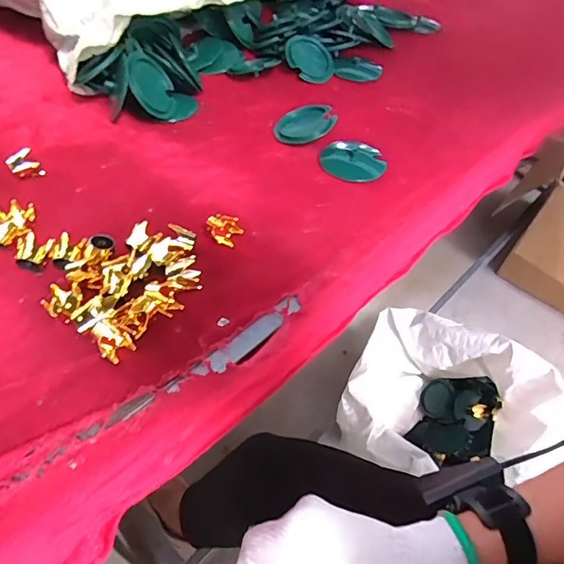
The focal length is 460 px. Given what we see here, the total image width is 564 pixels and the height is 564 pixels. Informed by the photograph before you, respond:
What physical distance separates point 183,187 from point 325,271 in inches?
7.28

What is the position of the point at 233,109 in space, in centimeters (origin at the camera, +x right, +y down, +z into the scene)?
(-6.3, -22.4, 59.3)

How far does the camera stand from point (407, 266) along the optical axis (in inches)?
22.73

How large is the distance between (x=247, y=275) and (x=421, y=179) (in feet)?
0.800

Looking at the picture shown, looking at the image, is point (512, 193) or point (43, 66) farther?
point (512, 193)

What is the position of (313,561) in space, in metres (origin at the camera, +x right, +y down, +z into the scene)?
(0.021, 0.186, 0.304)

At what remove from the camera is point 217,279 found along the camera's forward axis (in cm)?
40.5

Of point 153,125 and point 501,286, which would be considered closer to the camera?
point 153,125

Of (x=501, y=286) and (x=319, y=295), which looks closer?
(x=319, y=295)

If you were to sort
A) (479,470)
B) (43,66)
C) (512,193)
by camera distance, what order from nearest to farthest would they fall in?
(479,470) → (43,66) → (512,193)

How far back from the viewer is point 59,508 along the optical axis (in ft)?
0.938

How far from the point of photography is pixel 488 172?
62.6 centimetres

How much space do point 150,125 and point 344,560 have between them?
49.8 cm

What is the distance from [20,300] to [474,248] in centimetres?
171.8

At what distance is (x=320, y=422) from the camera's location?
3.932 feet

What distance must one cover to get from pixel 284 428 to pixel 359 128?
822mm

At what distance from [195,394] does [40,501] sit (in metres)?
0.114

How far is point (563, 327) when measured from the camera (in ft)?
4.468

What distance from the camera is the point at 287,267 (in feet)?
1.394

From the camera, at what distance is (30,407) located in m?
0.321

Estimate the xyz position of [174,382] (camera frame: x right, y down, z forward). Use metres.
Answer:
(-0.078, 0.073, 0.331)

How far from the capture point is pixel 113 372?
34.3cm

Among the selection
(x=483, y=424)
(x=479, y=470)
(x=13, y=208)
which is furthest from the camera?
(x=483, y=424)
